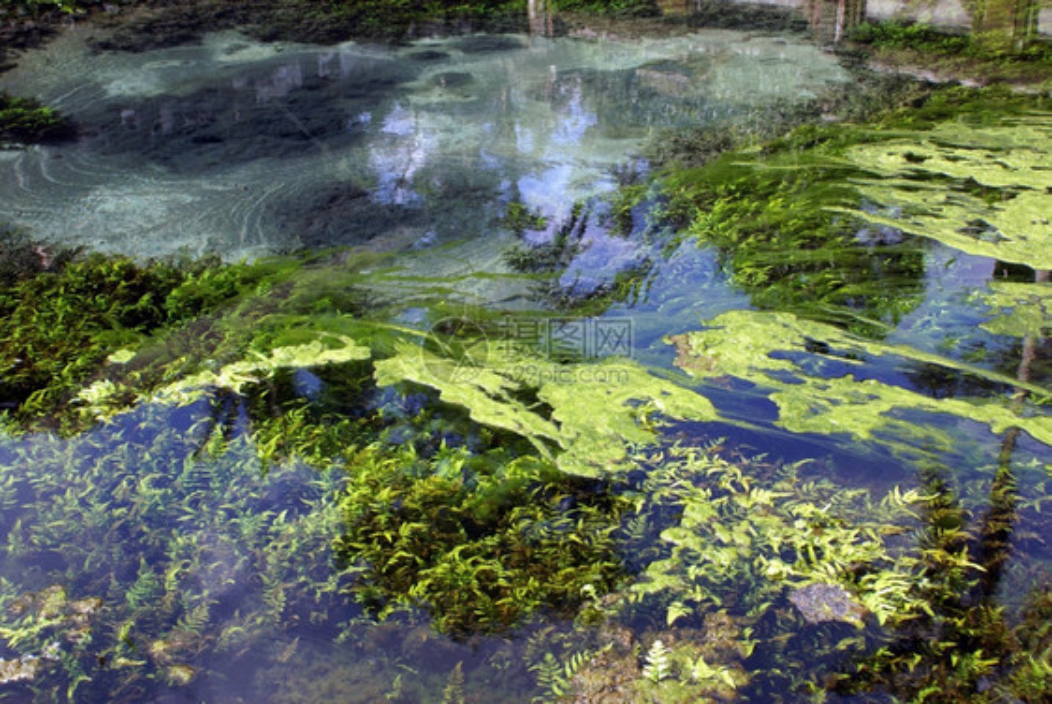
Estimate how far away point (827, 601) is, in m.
1.38
